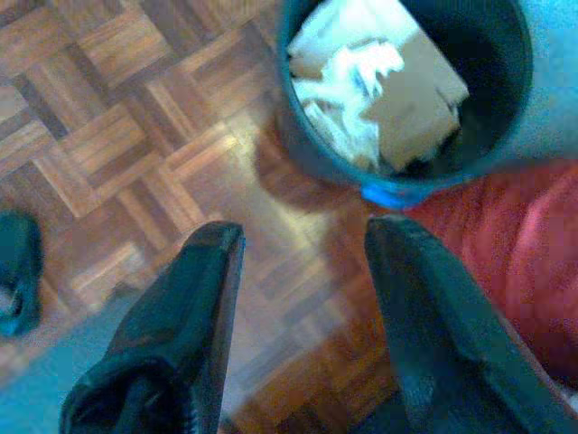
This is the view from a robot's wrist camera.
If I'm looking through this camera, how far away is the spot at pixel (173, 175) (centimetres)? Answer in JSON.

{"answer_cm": 66.1}

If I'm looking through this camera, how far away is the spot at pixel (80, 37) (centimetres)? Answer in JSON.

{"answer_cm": 63.3}

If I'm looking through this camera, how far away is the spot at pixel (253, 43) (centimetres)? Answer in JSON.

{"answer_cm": 68.1}

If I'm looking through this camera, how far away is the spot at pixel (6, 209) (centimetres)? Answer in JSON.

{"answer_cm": 62.0}

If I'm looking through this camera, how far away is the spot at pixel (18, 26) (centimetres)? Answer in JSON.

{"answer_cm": 61.9}

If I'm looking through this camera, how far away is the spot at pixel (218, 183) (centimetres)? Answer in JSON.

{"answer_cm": 67.2}

